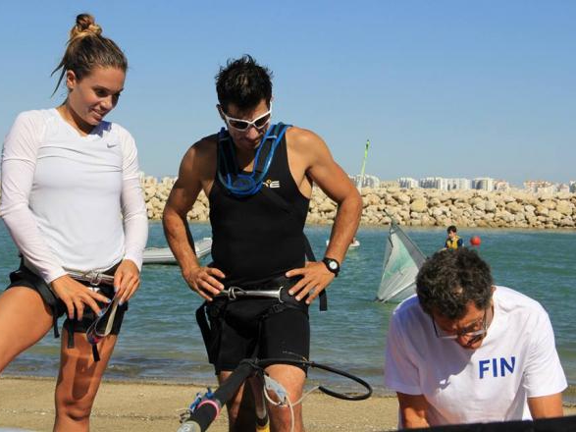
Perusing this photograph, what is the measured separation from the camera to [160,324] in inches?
613

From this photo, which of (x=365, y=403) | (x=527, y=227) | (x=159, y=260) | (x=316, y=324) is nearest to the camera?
(x=365, y=403)

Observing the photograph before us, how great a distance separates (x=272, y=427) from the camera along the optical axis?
400 centimetres

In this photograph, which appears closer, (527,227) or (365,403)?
(365,403)

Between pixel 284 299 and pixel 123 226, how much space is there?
0.81 m

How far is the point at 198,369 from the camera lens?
10.8 meters

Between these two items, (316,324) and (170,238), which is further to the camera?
(316,324)

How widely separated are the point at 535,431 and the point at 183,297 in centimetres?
2029

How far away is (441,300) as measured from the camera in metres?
3.17

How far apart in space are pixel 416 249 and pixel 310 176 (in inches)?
617

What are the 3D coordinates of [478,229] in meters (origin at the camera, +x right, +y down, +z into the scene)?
(13.08, 0.91, 64.73)

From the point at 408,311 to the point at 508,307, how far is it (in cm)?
37

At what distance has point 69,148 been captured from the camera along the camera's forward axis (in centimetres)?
401

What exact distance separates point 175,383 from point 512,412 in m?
6.22

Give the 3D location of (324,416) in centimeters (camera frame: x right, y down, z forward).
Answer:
(29, 161, 755)

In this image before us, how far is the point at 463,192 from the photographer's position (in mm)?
68853

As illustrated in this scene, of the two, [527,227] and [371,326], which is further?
[527,227]

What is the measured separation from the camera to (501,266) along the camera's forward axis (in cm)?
3832

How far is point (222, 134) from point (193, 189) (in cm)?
30

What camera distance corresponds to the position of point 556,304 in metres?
23.4

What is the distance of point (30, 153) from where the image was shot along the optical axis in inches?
155

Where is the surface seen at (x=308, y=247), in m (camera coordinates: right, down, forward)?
(0.10, 0.15, 4.50)

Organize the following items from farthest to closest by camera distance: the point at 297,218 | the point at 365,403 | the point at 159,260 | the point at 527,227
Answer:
the point at 527,227
the point at 159,260
the point at 365,403
the point at 297,218
